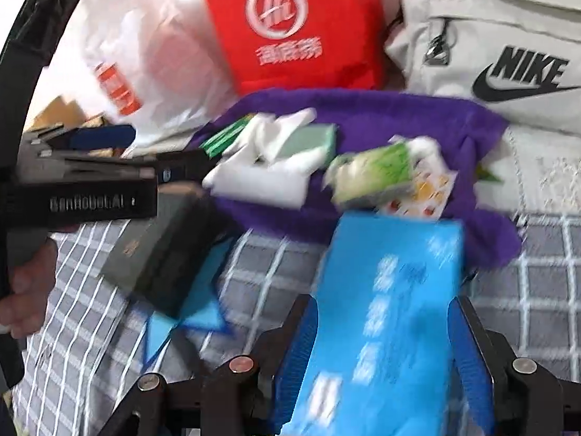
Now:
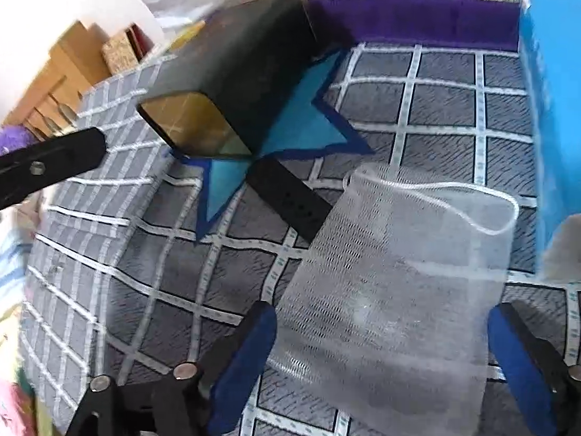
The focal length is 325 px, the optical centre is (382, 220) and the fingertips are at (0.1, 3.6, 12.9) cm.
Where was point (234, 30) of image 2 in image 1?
[155, 231]
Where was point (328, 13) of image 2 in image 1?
[222, 208]
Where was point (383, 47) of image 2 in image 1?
[260, 238]
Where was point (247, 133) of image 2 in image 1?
[168, 306]
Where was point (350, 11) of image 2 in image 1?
[236, 209]
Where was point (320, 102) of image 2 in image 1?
[214, 287]
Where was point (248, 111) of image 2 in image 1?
[170, 289]
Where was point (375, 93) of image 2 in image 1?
[244, 290]
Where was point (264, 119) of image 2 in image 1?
[180, 293]
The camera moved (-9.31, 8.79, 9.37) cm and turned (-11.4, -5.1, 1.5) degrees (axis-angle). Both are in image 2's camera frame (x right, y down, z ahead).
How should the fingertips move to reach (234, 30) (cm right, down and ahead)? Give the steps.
In image 1: (155, 231)
Lens distortion: too large to triangulate
Depth by eye ≈ 16.4 cm
Right of the camera ≈ -9.4 cm
Down from the camera ≈ -12.0 cm
Offset = (right, down, depth) - fingertips = (-9.4, -12.0, 16.4) - (0.1, 3.6, 12.9) = (-9.5, -15.6, 3.5) cm
Between the fingers? no
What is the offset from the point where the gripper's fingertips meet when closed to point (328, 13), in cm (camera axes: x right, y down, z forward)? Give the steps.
In image 1: (222, 208)
Lens distortion: too large to triangulate
Depth by eye ≈ 20.3 cm
Right of the camera ≈ -4.0 cm
Down from the camera ≈ -15.4 cm
Offset = (right, down, depth) - fingertips = (-4.0, -15.4, 20.3) - (0.1, 3.6, 12.9) = (-4.1, -19.0, 7.4) cm
Between the fingers? no
